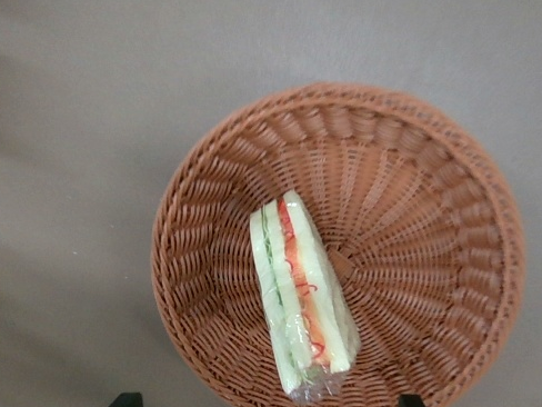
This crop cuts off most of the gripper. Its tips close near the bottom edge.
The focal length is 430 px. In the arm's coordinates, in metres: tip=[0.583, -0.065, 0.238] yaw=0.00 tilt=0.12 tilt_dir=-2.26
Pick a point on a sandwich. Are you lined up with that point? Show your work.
Sandwich: pixel (301, 295)
Going straight down, the gripper lands at: (304, 280)
Offset right in the image ~ -0.002 m
Offset up in the image ~ -0.010 m
Image right, in the arm's axes = (cos(yaw), sin(yaw)) = (cos(0.00), sin(0.00)) = (1.000, 0.000)
Image up, in the arm's axes = (-sin(yaw), cos(yaw)) = (0.000, 1.000)
Move = offset right * image right + offset up * image up = -0.002 * (1.000, 0.000) + (-0.010) * (0.000, 1.000) = (-0.002, -0.010) m
Goal = tip + move = (0.583, -0.065) + (-0.002, -0.010) = (0.581, -0.075) m
Length of the move = sqrt((-0.002)**2 + (-0.010)**2) = 0.010 m
Lined up (within 0.02 m)? 0.010 < 0.02, so yes
